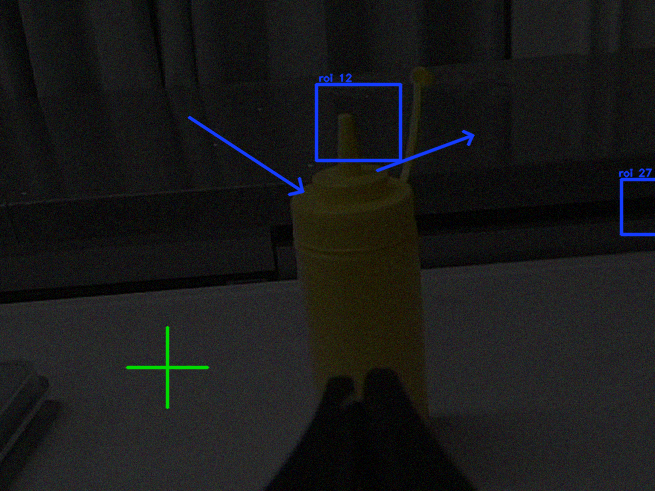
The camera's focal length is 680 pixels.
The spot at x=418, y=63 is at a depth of 117.4 cm.
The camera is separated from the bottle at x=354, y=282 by 32.1 cm.
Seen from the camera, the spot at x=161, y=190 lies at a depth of 61.7 cm.
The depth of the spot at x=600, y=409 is 41.5 cm.
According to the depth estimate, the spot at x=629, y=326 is 49.9 cm from the camera.
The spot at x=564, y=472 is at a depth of 37.1 cm.
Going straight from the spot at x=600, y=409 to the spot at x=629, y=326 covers 10.8 cm.
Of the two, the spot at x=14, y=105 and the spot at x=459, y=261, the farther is the spot at x=14, y=105.
